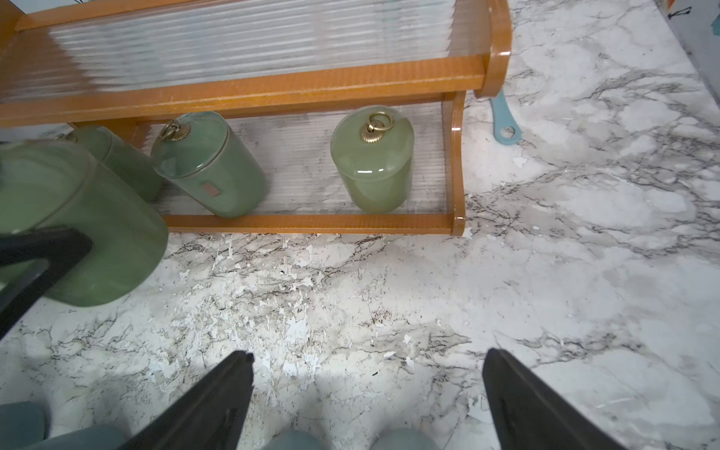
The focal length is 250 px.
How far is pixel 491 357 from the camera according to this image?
0.089 meters

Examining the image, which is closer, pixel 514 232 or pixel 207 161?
pixel 207 161

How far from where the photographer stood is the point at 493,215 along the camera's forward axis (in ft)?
0.919

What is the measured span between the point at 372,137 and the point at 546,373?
24.7cm

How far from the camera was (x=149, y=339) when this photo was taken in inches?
11.49

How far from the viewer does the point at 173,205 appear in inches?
13.70

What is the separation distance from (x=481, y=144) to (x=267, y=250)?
29.1cm

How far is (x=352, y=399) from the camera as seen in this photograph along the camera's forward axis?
9.44 inches

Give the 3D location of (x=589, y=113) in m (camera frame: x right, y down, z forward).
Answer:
(0.276, -0.124, 0.304)

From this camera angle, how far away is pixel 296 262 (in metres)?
0.297

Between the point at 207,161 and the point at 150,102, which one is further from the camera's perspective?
the point at 207,161

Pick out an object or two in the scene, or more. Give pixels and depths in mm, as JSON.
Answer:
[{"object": "held jar", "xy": [117, 155], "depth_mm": 283}, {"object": "shelf", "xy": [311, 225], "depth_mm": 284}]

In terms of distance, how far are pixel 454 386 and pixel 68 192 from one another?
29.3cm

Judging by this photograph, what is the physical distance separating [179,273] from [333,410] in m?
0.242

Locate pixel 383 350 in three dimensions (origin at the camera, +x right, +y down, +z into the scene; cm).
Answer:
(2.2, 11.7, 25.0)

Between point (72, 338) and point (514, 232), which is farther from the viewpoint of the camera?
point (72, 338)

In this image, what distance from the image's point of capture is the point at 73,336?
309 mm

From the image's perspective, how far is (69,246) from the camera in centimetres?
12.1
